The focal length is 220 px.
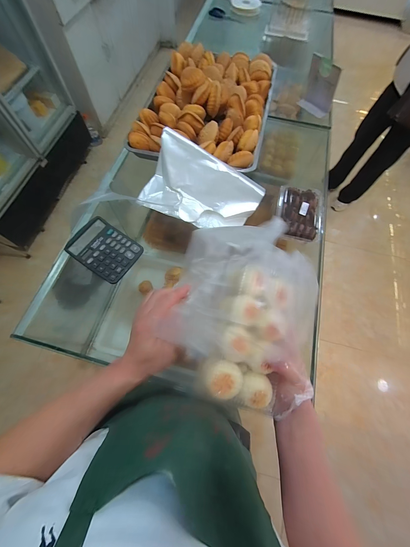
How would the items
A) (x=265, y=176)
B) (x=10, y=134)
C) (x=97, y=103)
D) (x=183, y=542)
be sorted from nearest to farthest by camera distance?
(x=183, y=542) < (x=265, y=176) < (x=10, y=134) < (x=97, y=103)

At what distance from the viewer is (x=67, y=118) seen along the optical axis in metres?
1.729

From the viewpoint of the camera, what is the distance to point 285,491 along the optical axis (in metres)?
0.325

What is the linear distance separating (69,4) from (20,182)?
3.835ft

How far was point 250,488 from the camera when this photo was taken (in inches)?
10.64

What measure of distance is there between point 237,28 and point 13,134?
1.715 metres

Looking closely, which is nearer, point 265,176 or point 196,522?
point 196,522

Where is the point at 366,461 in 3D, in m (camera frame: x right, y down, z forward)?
(0.900, 1.047, 1.221)

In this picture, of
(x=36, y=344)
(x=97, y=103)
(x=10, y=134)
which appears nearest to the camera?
(x=36, y=344)

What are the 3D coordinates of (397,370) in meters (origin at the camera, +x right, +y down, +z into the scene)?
(1.467, 0.740, 1.674)

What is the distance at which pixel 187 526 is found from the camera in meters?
0.190

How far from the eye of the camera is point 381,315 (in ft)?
5.867

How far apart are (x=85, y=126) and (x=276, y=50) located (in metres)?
1.601

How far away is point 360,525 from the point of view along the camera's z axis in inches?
44.52

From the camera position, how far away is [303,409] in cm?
31.4

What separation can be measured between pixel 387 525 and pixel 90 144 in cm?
330.4

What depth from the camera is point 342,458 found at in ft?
4.077

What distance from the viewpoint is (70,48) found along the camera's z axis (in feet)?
5.004

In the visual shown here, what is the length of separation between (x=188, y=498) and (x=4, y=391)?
1654mm

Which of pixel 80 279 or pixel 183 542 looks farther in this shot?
pixel 80 279

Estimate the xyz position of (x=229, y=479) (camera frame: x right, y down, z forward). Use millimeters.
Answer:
(29, 242, 258)

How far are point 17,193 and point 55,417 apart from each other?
5.858ft

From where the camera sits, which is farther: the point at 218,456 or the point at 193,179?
the point at 193,179
